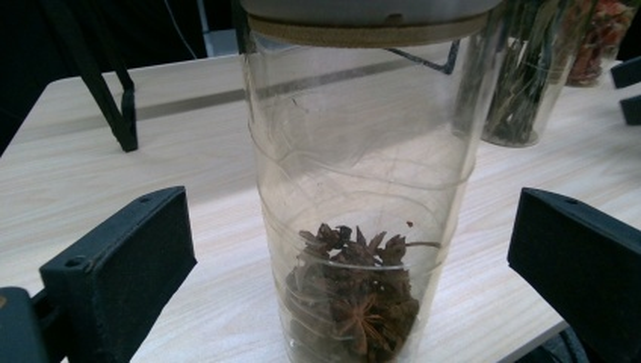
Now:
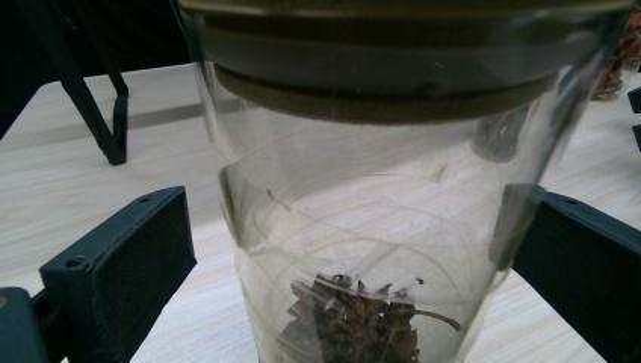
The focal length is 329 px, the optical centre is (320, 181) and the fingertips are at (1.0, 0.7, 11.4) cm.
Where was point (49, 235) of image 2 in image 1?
[73, 212]
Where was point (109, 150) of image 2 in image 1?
[122, 138]
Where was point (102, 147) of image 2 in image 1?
[116, 135]
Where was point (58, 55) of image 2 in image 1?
[77, 46]
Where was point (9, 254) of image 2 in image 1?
[40, 228]
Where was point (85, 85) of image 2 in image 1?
[102, 77]
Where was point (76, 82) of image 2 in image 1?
[95, 74]
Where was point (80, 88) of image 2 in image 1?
[98, 80]
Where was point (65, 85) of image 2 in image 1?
[84, 77]
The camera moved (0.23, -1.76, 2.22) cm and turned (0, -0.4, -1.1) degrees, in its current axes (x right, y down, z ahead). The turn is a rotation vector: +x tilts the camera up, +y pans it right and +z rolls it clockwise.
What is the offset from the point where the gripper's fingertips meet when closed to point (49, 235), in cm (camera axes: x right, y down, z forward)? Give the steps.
Same point in image 1: (73, 212)
Lens distortion: small
Corrected for the turn = (73, 212) rotated by (0, 0.4, 1.1) degrees = (76, 207)
Disparity in y = 207 - 235 = -28 px
Pixels from centre = 207 - 181 = 26 px
Depth = (focal length * move down - pixels from centre * move ahead) / disparity = (329 * (-1.76) - 26 * 2.22) / (-28) = (-579.04 - 57.72) / (-28) = -636.76 / (-28) = 22.7 cm
Right of the camera ≈ -18.9 cm
Down from the camera ≈ 3.7 cm
Offset = (right, down, depth) - fingertips = (-18.9, 3.7, 22.7) - (1.0, 0.7, 11.4) = (-19.9, 3.0, 11.3) cm
Would closing now pinch that exact spot? no
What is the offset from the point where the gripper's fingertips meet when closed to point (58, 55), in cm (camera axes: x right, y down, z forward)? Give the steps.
Same point in image 1: (77, 46)
Lens distortion: small
Corrected for the turn = (77, 46) rotated by (0, 0.4, 1.1) degrees = (83, 42)
Disparity in x = 83 - 58 = 25 px
Pixels from centre = 83 - 320 = -237 px
Depth = (focal length * move right - pixels from centre * move ahead) / disparity = (329 * 0.23 - (-237) * 2.22) / 25 = (75.67 - (-526.14)) / 25 = 601.81 / 25 = 24.1 cm
Right of the camera ≈ -19.4 cm
Down from the camera ≈ -9.4 cm
Offset = (right, down, depth) - fingertips = (-19.4, -9.4, 24.1) - (1.0, 0.7, 11.4) = (-20.4, -10.1, 12.7) cm
Would closing now pinch that exact spot? no
